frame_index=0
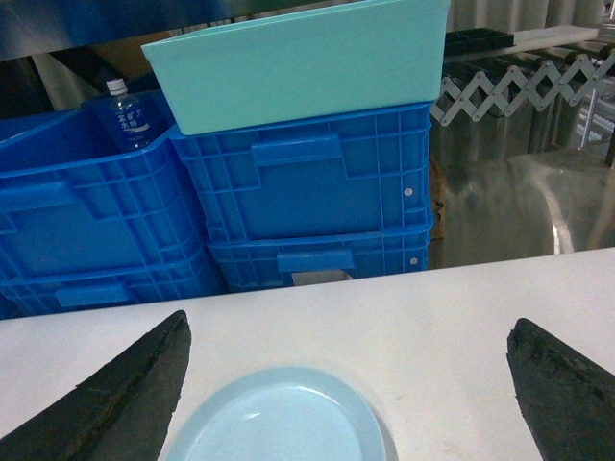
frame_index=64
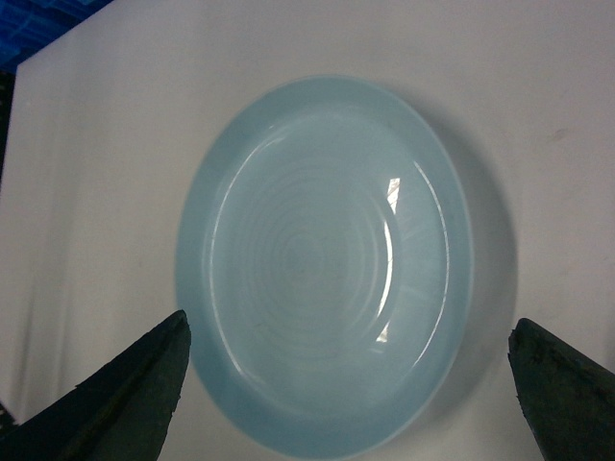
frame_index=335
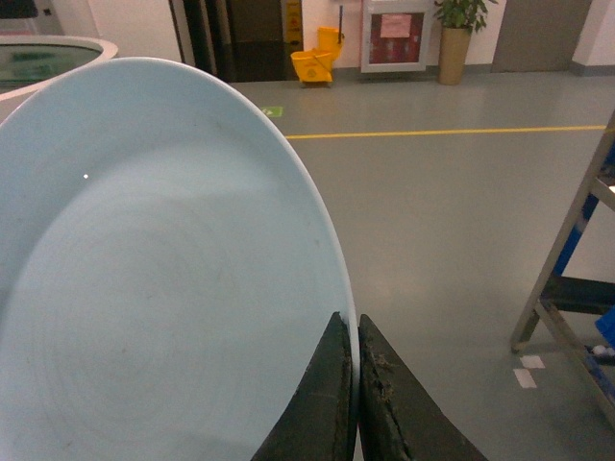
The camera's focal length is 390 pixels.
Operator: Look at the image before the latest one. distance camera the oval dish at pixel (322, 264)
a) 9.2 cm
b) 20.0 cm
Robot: b)
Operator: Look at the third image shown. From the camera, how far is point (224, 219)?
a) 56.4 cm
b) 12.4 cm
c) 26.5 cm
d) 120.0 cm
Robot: b)
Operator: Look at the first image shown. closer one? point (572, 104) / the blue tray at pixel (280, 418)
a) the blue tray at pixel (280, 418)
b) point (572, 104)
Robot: a)
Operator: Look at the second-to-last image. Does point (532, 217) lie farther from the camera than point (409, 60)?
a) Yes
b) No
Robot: b)
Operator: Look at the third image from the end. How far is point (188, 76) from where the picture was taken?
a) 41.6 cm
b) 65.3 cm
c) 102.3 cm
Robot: a)
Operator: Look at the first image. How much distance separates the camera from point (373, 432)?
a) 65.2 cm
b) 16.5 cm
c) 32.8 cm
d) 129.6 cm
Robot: c)
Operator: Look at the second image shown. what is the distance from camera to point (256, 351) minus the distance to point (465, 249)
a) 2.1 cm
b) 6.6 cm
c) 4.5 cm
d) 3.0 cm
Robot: b)
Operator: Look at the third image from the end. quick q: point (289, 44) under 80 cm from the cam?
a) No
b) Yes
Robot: b)
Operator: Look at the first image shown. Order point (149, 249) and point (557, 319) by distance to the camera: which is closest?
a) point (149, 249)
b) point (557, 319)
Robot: b)
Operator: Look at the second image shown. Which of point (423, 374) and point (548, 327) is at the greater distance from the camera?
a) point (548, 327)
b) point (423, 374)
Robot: b)
